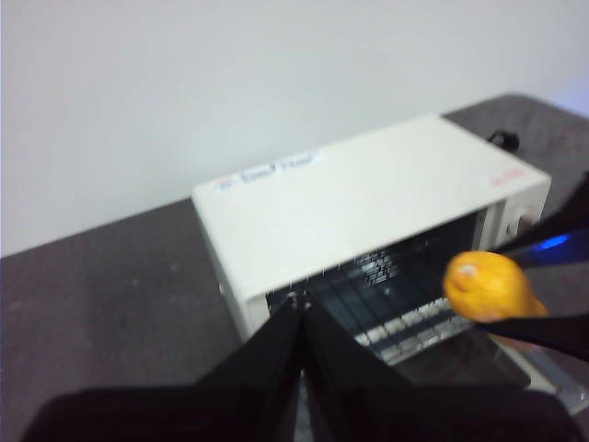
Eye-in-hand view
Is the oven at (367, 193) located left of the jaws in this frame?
no
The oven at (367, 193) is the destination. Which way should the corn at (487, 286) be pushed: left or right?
left
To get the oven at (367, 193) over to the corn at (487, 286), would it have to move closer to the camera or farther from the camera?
closer
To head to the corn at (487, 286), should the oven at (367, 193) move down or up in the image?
down
